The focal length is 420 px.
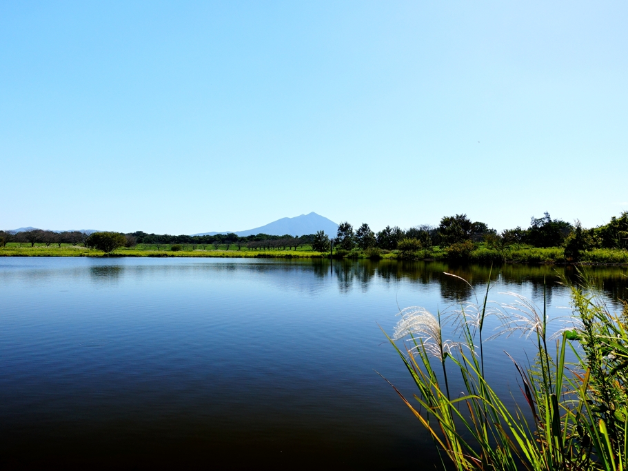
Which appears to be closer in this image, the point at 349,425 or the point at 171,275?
the point at 349,425

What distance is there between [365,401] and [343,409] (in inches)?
28.8

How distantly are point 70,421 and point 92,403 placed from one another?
0.90 metres

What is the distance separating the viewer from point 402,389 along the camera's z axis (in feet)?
33.1

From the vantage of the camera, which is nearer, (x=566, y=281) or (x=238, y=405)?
(x=566, y=281)

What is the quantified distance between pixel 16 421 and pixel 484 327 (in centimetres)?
1575

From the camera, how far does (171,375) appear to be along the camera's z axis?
434 inches

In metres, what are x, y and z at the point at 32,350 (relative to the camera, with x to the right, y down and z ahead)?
(-9.03, 3.69, 13.37)

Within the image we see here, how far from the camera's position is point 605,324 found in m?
3.53

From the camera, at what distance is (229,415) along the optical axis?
338 inches

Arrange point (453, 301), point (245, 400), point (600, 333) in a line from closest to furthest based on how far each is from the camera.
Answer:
point (600, 333) → point (245, 400) → point (453, 301)

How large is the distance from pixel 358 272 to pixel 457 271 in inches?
471

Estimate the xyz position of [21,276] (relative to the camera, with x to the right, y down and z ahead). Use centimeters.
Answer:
(-2886, 402, 4114)

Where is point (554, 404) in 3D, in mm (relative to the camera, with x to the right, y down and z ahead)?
(1433, 1006, 2459)

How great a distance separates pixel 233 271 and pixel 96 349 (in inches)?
1591

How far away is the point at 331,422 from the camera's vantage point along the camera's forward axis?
8.31 meters

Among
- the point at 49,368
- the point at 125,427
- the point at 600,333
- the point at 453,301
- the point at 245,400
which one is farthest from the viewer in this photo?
the point at 453,301

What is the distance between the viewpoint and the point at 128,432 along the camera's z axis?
7773 millimetres

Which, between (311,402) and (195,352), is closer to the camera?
(311,402)

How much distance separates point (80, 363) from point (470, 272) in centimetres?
4501

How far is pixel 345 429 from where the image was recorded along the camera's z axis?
799cm

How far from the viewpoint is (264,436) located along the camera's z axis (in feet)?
25.1

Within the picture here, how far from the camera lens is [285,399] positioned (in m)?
9.45
